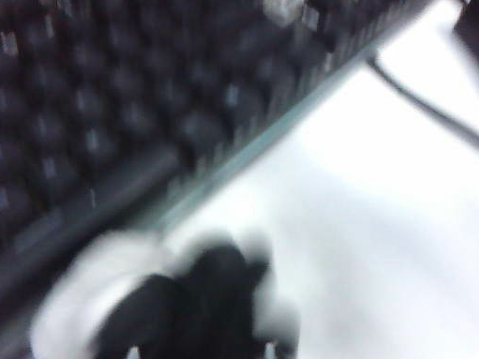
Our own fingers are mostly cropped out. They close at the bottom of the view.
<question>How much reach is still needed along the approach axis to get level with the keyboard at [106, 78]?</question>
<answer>Close to 11.6 centimetres.</answer>
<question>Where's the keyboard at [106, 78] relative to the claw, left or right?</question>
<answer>For the keyboard at [106, 78], it's left.</answer>
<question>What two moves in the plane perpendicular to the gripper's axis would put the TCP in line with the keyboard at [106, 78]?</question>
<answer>Shift 5.0 centimetres to the left and 2.9 centimetres up.</answer>
